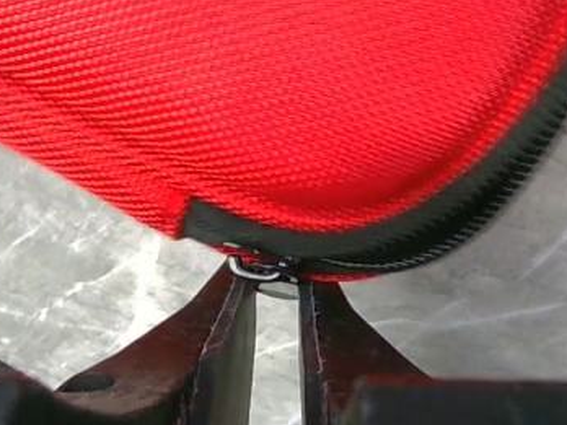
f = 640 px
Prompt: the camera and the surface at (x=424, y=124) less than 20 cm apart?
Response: Yes.

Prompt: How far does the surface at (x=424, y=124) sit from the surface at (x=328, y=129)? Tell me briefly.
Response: approx 1.8 cm

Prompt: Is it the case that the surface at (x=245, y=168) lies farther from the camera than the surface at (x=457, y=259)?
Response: No.

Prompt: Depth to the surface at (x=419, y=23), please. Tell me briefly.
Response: It's about 11.6 cm away.

